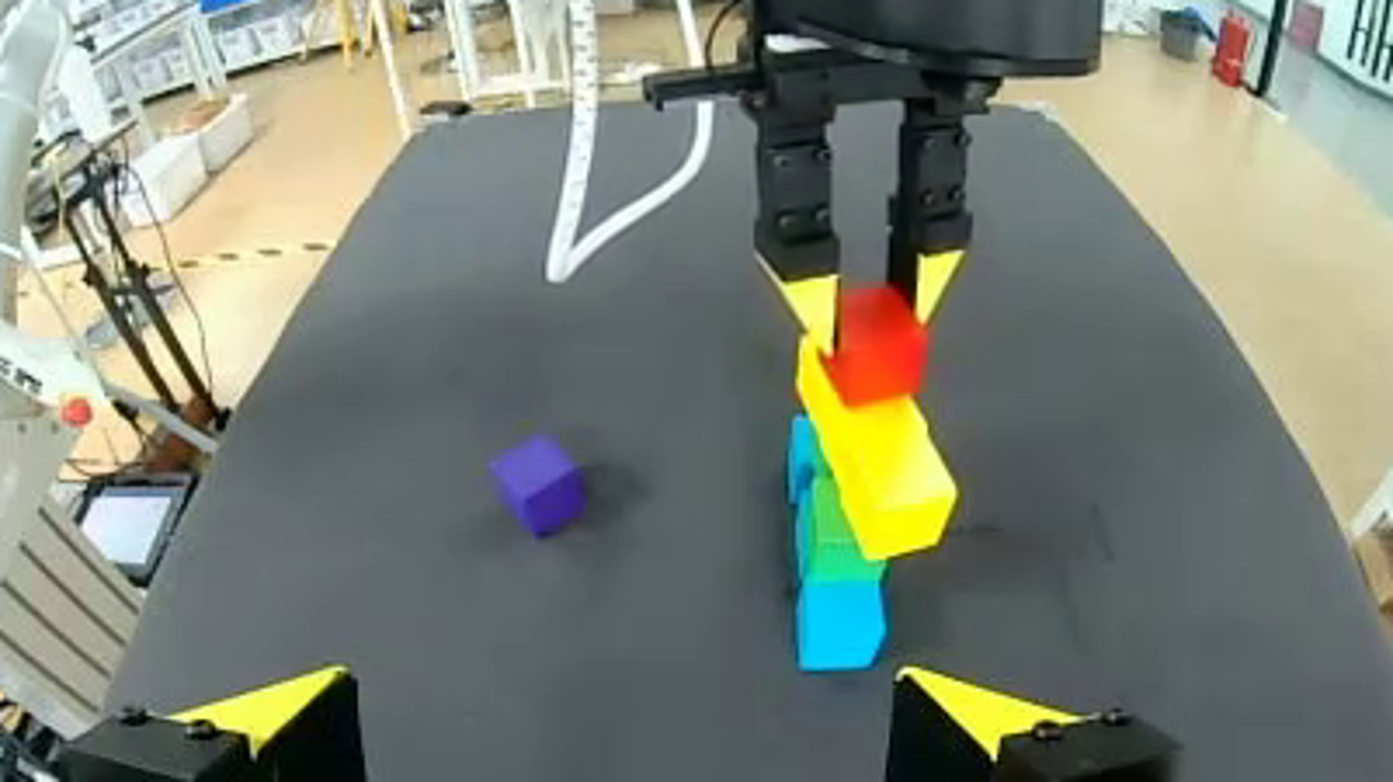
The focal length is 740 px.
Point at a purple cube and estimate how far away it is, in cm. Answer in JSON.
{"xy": [533, 488], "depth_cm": 32.6}
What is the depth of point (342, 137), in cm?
267.2
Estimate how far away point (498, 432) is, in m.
0.393
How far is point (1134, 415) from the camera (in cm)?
36.3
